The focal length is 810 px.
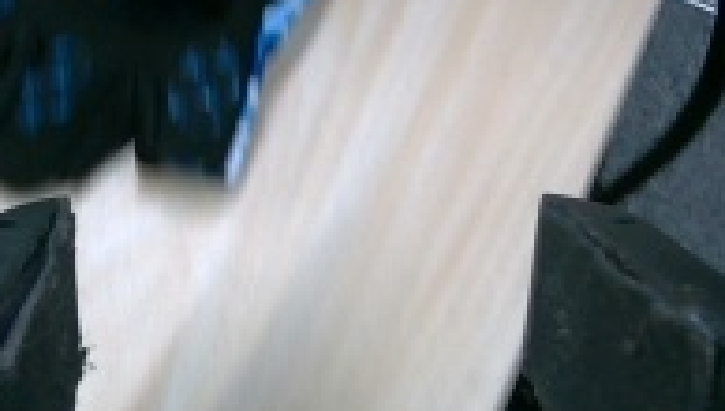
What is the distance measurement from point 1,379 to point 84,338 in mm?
66

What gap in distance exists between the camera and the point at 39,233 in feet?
0.276

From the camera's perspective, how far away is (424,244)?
155 millimetres

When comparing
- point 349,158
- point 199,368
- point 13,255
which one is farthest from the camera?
point 349,158

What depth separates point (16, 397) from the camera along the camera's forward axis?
7.3cm

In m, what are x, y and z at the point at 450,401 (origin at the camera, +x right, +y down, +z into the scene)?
(0.014, 0.033, 0.141)

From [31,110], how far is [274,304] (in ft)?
0.189

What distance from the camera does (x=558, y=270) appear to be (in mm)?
94

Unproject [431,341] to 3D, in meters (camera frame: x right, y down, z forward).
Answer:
(0.011, 0.024, 0.146)

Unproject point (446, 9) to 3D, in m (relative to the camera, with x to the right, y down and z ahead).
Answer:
(0.018, -0.044, 0.186)

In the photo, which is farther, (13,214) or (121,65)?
(121,65)

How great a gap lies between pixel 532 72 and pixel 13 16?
109mm

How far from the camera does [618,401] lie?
0.274 feet

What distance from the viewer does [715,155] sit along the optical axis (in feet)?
3.880

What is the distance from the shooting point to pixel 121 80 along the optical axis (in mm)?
145

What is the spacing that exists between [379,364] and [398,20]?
0.079 meters

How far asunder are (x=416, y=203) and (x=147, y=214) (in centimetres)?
5.1

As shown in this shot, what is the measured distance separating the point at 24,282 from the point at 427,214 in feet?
0.306

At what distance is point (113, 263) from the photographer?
0.456ft

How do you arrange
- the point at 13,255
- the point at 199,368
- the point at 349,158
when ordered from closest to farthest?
1. the point at 13,255
2. the point at 199,368
3. the point at 349,158

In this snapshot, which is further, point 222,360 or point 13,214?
point 222,360

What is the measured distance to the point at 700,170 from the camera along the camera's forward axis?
116.2 cm

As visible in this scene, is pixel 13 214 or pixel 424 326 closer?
pixel 13 214
